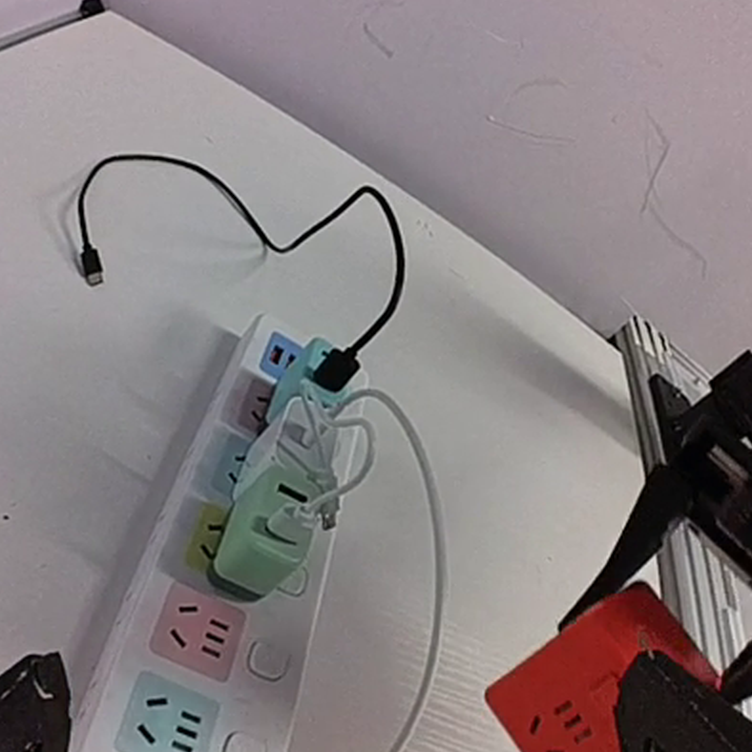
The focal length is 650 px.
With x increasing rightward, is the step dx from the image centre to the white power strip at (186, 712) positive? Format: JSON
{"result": "no"}
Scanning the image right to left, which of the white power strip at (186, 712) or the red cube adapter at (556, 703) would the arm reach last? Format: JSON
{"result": "the white power strip"}
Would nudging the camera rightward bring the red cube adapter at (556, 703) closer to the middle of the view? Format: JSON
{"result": "yes"}
